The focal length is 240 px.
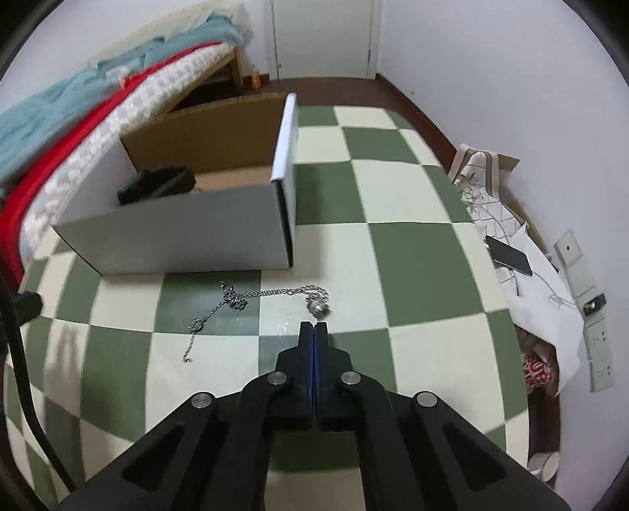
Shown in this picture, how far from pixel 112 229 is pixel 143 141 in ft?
0.410

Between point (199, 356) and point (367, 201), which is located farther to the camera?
point (367, 201)

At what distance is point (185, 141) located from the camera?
0.189m

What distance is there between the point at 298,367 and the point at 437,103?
1434 millimetres

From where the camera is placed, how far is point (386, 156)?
0.234 meters

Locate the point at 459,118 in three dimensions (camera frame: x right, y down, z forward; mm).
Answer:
(669, -644, 852)

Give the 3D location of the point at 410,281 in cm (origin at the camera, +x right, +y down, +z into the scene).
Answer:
(6.4, 1.7, 15.4)

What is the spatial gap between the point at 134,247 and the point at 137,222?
29mm

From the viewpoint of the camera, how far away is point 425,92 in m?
1.085

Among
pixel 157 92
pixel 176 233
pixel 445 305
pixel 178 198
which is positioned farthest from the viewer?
pixel 157 92

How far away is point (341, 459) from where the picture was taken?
0.094 m

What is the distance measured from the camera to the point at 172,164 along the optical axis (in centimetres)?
20.6

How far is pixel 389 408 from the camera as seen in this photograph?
60 mm

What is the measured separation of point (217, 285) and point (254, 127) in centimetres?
13.8

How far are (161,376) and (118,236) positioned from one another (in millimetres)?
93

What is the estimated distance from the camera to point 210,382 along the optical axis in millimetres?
117

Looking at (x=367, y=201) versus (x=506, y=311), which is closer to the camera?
(x=506, y=311)

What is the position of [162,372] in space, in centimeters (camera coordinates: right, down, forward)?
(-9.6, 7.2, 11.8)

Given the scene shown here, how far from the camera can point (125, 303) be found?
0.469 feet

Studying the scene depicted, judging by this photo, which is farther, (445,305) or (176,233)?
(445,305)

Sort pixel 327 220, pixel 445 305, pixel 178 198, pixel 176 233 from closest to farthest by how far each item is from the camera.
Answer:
pixel 178 198 → pixel 176 233 → pixel 445 305 → pixel 327 220

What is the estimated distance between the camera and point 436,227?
180 mm

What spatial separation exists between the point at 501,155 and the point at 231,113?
0.707 m
